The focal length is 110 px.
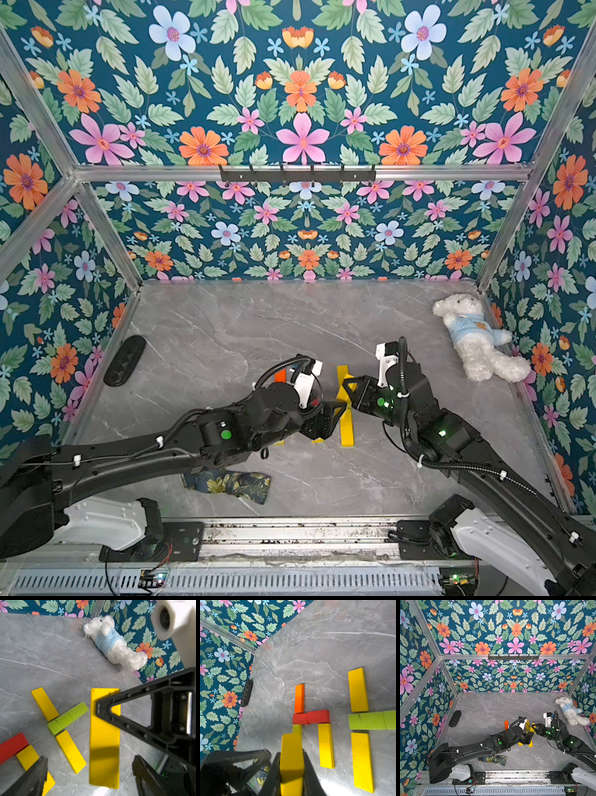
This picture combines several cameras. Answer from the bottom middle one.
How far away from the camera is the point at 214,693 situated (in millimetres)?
623

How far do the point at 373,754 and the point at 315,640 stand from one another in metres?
0.34

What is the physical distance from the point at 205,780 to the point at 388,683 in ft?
1.08

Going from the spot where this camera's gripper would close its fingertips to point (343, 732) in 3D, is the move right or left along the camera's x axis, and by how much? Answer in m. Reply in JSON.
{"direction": "right", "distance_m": 0.111}

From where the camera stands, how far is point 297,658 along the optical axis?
1.393 ft

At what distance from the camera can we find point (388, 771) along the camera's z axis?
205mm

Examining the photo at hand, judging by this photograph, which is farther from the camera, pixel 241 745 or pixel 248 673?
pixel 248 673

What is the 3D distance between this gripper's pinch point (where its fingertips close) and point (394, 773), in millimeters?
208

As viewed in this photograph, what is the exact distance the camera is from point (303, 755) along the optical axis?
8.2cm

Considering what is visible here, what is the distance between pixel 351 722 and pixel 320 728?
7.1cm

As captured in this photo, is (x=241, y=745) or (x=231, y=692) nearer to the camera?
(x=241, y=745)

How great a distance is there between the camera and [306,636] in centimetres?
41.6

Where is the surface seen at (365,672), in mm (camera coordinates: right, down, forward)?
(150, -54, 260)

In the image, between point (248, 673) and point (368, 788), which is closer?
point (368, 788)

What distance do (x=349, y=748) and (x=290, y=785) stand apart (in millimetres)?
214

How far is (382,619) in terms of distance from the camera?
0.858 feet

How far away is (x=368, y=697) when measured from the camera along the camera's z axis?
24.7 cm

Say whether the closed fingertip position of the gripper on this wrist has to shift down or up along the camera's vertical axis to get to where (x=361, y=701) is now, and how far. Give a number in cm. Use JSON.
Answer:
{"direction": "up", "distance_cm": 4.3}

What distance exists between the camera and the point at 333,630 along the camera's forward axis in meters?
0.34

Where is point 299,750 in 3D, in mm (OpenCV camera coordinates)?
(1, 37, 84)

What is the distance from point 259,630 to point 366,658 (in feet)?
2.02

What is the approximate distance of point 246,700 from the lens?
2.087 feet

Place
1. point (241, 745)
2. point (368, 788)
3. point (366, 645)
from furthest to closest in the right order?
point (241, 745) > point (366, 645) > point (368, 788)

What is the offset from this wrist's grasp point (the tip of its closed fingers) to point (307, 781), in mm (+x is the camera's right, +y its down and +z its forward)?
(14, -2, -29)

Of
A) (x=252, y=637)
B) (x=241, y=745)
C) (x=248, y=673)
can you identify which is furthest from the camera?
(x=248, y=673)

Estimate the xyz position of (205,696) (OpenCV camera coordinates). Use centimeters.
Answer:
(-53.8, -0.6, 59.2)

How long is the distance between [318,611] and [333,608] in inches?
2.66
